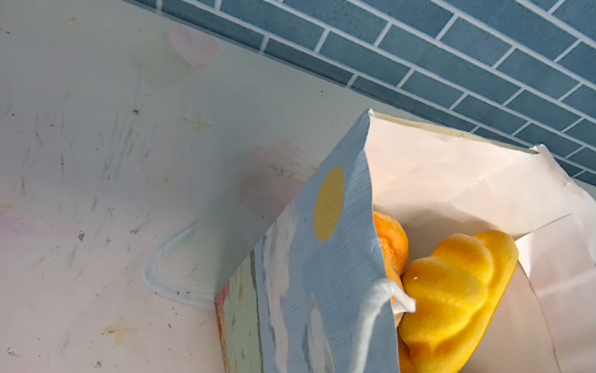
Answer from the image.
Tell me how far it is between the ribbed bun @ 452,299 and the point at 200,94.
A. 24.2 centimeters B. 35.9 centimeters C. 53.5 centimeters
B. 35.9 centimeters
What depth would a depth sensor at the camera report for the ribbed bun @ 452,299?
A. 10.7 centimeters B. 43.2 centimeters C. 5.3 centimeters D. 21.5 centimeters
D. 21.5 centimeters
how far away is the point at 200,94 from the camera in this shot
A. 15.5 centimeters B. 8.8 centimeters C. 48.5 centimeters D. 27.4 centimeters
C. 48.5 centimeters
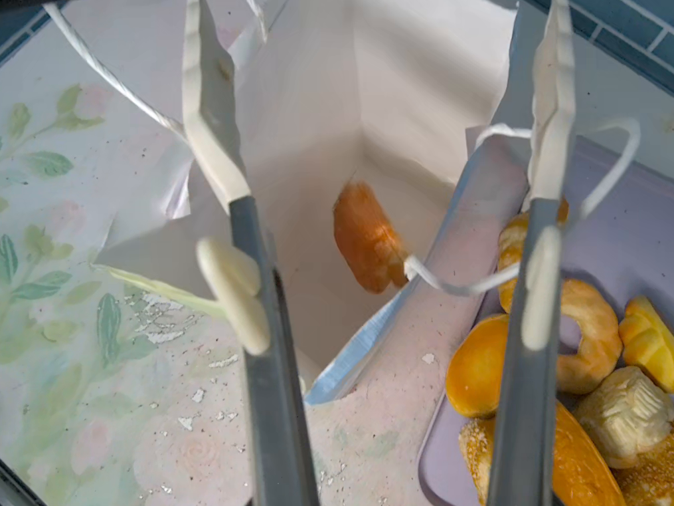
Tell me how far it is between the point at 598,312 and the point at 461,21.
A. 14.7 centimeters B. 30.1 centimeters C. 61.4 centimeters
B. 30.1 centimeters
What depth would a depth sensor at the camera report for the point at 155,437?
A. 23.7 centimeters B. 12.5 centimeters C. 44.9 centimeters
C. 44.9 centimeters
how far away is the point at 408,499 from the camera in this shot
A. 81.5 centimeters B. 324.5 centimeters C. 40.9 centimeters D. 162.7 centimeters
C. 40.9 centimeters
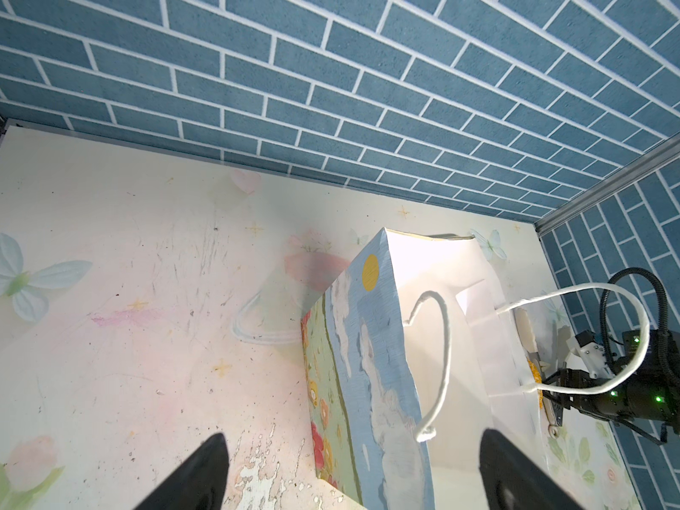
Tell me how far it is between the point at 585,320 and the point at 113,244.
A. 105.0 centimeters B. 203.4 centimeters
A. 105.0 centimeters
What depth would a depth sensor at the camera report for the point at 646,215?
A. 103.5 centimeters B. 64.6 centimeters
B. 64.6 centimeters
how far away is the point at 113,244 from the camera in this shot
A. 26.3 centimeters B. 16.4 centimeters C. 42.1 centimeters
C. 42.1 centimeters
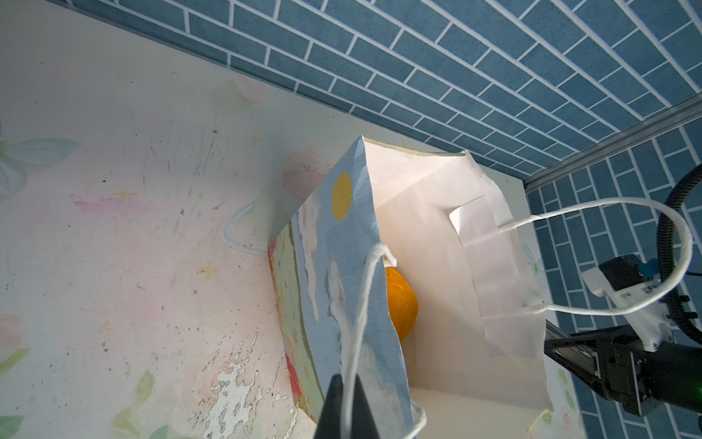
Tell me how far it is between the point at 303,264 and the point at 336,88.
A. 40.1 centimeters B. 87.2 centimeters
A. 40.1 centimeters
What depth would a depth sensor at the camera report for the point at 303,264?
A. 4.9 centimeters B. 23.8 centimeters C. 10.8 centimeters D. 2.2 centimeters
B. 23.8 centimeters
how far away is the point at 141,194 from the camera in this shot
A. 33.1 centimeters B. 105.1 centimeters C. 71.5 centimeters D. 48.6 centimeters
A. 33.1 centimeters
